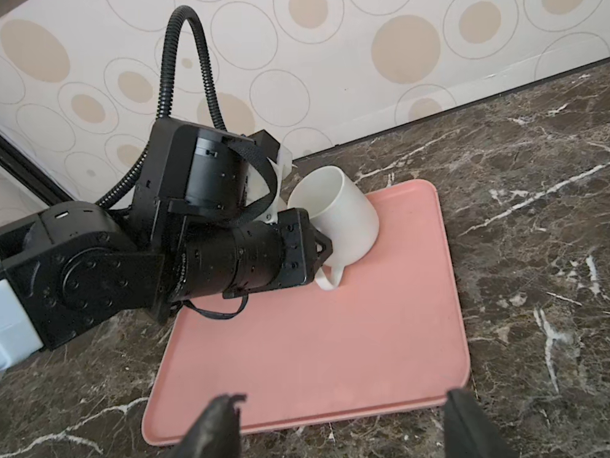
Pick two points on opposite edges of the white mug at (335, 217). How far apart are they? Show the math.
True size ~ 11.8 cm
Edges: (317, 168), (352, 263)
Apparent size = sqrt((352 - 317)**2 + (263 - 168)**2) = 101 px
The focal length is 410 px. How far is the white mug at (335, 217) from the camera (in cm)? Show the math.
Depth = focal length * true size / apparent size = 410 * 11.8 / 101 = 47.9 cm
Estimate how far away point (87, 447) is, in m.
0.502
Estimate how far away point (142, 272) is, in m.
0.260
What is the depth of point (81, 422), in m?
0.533
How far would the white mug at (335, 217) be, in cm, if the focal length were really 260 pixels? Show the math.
Depth = focal length * true size / apparent size = 260 * 11.8 / 101 = 30.4 cm
